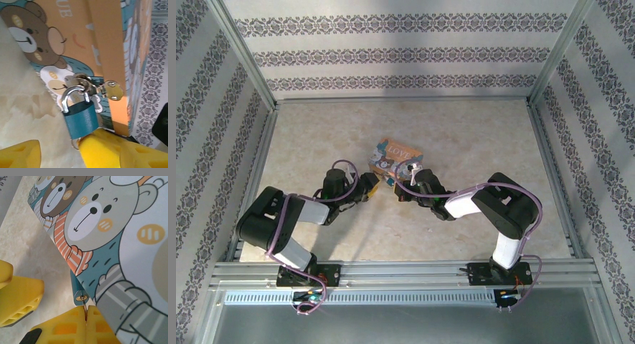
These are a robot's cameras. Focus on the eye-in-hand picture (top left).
How long is a straight line from the fingertips to the padlock at <81, 117>, in centimeters? No need to be exact. Answer: It measures 4 centimetres.
